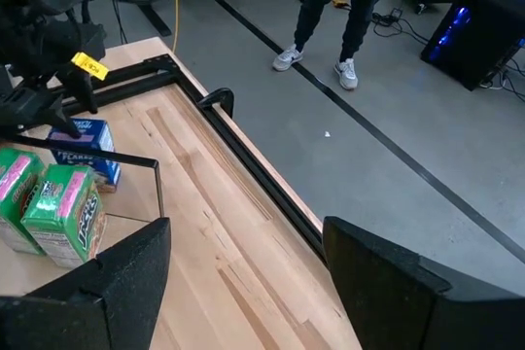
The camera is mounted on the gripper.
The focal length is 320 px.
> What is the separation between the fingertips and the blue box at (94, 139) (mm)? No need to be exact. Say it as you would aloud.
three hundred fifty-nine millimetres
